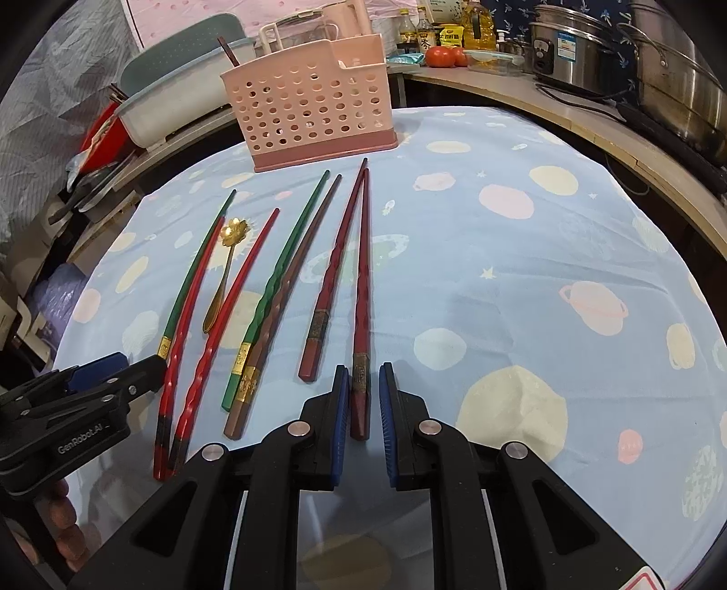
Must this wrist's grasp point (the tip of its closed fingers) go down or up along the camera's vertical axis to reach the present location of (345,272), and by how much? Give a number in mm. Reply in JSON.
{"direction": "up", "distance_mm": 57}

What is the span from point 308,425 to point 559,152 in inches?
15.18

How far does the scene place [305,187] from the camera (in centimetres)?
25.8

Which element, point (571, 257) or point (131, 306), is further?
point (131, 306)

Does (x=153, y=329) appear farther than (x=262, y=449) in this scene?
Yes

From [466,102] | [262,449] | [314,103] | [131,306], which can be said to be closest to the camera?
[262,449]

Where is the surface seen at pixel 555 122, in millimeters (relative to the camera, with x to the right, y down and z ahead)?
(287, -277, 286)

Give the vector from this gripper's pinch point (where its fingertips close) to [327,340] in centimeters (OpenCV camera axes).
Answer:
(-2.1, -1.8, 1.7)

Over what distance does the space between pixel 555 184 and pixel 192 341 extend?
1.088 feet

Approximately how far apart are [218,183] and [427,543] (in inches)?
16.59

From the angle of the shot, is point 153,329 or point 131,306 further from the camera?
point 131,306

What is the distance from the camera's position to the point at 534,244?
164 millimetres

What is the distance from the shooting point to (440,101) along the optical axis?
572mm

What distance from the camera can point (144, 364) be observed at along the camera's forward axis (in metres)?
0.131

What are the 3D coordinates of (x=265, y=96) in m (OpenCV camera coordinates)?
(-0.112, -0.233, 0.236)

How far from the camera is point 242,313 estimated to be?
169 millimetres

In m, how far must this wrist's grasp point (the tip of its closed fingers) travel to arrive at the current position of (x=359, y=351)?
0.016

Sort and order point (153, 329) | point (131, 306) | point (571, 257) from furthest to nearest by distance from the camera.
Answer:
1. point (131, 306)
2. point (153, 329)
3. point (571, 257)

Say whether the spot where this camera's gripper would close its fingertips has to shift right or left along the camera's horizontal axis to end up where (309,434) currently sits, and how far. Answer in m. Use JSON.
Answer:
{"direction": "left", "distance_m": 0.017}

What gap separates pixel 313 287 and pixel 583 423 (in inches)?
6.61

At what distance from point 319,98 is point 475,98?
37.7cm

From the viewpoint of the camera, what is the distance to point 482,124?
1.039ft

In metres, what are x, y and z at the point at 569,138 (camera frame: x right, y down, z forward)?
(0.315, -0.260, 0.292)

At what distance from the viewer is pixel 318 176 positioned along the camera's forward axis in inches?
10.57

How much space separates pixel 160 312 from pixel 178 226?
14.1cm

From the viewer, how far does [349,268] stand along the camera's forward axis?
17.7 centimetres

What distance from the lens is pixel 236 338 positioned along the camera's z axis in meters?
0.158
